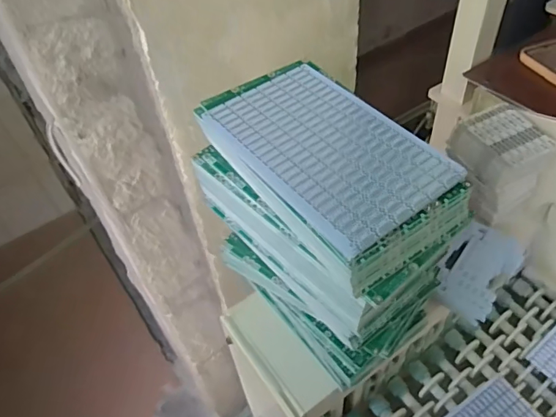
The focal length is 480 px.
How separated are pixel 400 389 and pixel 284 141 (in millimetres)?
414

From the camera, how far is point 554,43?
0.64 m

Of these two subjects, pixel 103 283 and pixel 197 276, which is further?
pixel 103 283

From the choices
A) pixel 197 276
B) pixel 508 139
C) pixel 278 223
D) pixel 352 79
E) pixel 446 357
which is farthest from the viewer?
pixel 197 276

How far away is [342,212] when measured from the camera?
0.939 ft

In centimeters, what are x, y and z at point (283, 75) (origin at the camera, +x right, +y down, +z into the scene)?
(0.5, -10.8, 38.8)

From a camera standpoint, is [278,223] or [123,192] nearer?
[278,223]

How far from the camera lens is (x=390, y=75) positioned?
9.127ft

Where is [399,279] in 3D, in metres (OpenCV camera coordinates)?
(0.078, 0.045, 0.302)

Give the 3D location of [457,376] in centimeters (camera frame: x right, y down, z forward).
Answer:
(22.9, 21.5, 60.0)

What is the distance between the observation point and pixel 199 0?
1.876ft

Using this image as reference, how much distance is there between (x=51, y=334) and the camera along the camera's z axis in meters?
2.08

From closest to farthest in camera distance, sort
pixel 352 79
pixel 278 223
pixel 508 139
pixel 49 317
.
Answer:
pixel 278 223 < pixel 508 139 < pixel 352 79 < pixel 49 317

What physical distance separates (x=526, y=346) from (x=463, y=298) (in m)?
0.17

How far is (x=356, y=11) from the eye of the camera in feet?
2.38

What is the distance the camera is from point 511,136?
0.53 metres

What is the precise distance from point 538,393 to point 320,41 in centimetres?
56.4

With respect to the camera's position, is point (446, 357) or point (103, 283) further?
point (103, 283)

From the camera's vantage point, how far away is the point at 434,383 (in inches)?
23.39

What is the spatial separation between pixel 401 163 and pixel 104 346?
2.14 metres

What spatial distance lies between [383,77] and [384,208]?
2683 millimetres

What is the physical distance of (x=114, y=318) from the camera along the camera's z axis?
2.18m

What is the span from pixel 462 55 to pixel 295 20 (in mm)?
239
